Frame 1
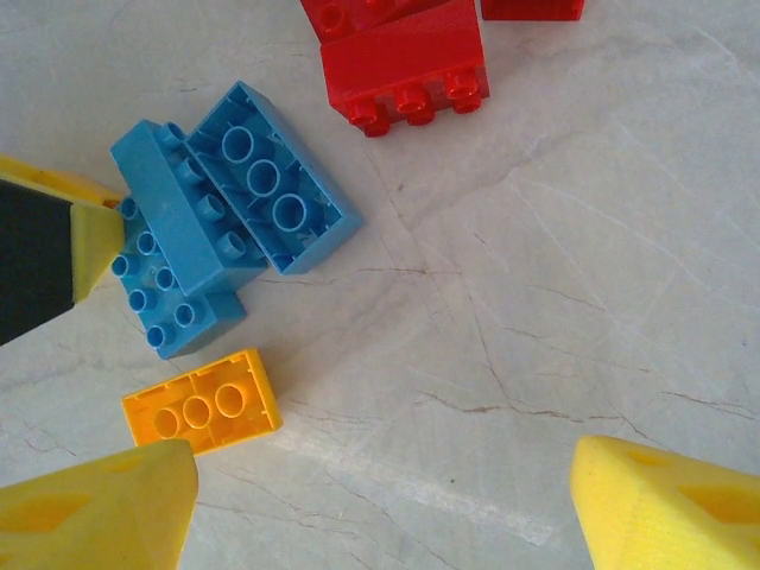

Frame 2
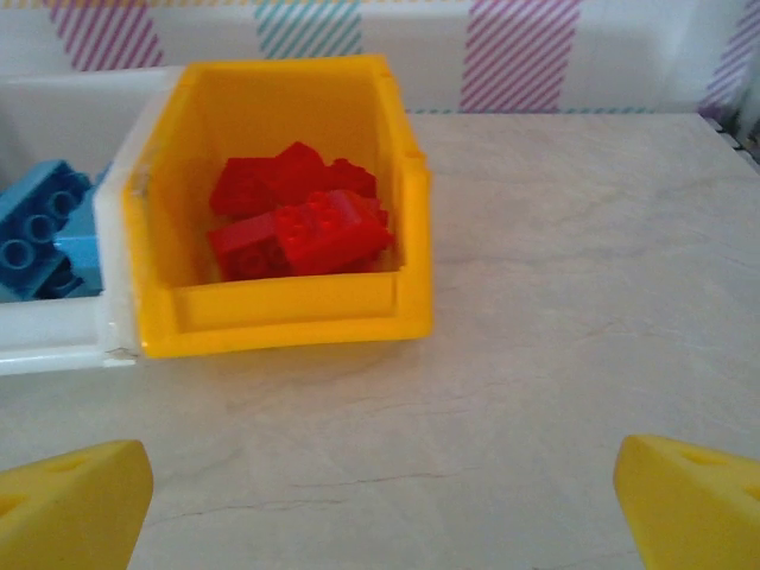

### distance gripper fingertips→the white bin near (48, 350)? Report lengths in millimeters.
roughly 158 mm

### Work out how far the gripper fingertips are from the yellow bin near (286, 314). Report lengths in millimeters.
About 106 mm.

